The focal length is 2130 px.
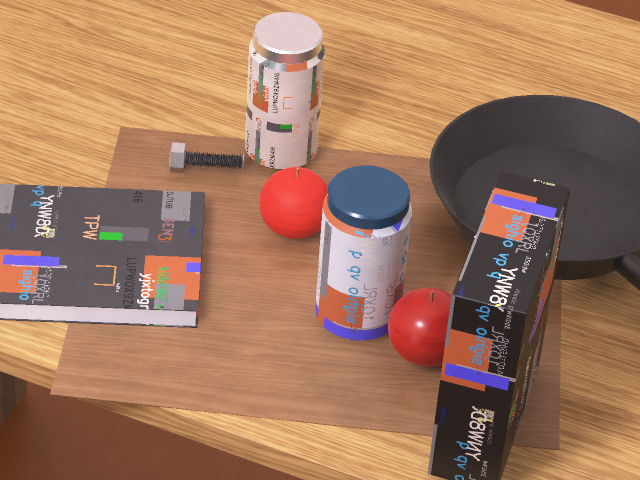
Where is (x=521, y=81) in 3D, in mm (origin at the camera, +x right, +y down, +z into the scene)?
(204, -161, 2163)

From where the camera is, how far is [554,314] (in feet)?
6.257

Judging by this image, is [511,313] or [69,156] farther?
[69,156]

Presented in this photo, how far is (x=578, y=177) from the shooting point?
2046mm

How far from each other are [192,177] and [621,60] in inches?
19.05

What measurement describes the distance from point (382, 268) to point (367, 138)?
0.299 m

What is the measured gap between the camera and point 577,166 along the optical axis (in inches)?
81.04

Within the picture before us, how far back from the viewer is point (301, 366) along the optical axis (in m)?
1.840

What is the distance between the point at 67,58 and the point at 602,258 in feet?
1.960

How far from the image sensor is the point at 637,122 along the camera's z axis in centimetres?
204.9

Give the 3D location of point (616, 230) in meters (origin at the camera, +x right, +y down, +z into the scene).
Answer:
(0.277, -0.009, 1.991)

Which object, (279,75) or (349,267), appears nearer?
(349,267)

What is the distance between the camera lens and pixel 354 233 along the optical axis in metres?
1.781

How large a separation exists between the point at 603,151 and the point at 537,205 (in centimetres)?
38.2

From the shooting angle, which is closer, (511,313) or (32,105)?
(511,313)

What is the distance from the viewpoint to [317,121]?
201.6cm

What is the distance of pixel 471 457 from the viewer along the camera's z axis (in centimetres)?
172.6

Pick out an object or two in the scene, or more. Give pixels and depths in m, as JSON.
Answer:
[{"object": "jar", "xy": [284, 90], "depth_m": 1.964}, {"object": "bolt", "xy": [200, 159], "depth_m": 2.014}]
